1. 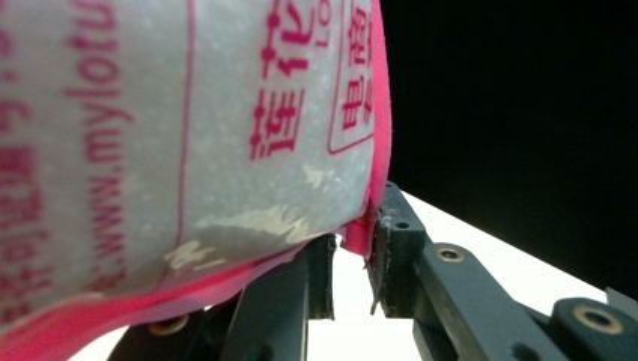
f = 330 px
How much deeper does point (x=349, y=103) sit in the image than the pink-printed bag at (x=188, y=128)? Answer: approximately 0.021 metres
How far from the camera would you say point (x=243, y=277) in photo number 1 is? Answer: approximately 0.063 metres
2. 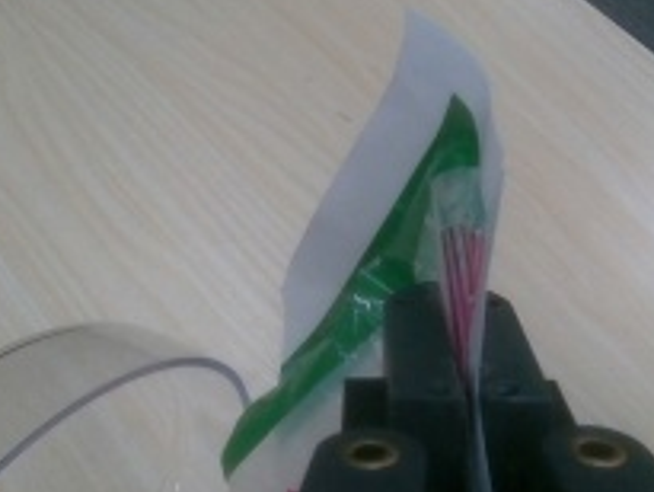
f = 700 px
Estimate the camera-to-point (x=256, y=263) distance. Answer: approximately 0.324 metres
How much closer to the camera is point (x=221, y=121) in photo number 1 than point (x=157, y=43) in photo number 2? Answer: 0.350 metres
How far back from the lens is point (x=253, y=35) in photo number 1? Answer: approximately 0.044 metres
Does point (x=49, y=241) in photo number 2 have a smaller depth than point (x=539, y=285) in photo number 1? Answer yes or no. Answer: no
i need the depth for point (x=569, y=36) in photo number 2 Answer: approximately 0.431 metres
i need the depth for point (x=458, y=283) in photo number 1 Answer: approximately 0.063 metres
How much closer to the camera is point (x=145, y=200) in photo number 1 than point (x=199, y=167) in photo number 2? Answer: 0.307 metres
